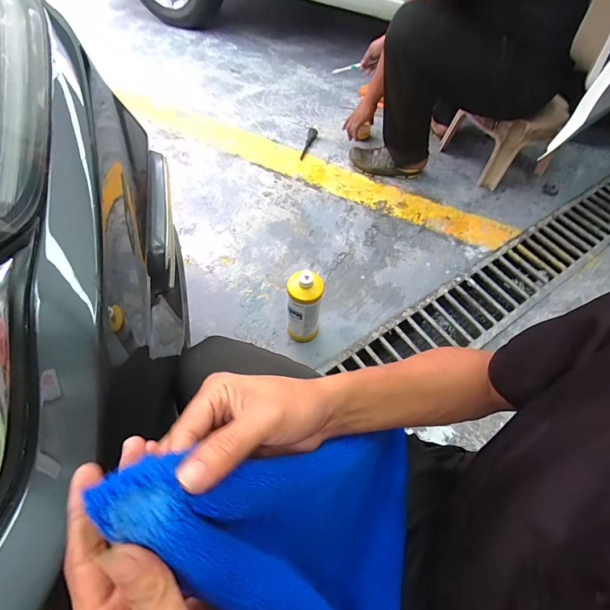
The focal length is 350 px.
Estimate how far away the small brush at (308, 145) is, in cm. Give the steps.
Opposite edges: (312, 127), (301, 161)
Physical size parallel to the image plane ≈ 14.6 cm
Size in pixels = sqrt((312 - 301)^2 + (161 - 127)^2) = 36 px
Depth = focal length * physical size / size in pixels = 350 * 14.6 / 36 = 141.9 cm
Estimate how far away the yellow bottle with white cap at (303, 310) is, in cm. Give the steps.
Opposite edges: (305, 268), (305, 342)
Physical size parallel to the image plane ≈ 17.9 cm
Size in pixels = 342 - 268 = 74 px
Depth = focal length * physical size / size in pixels = 350 * 17.9 / 74 = 84.7 cm
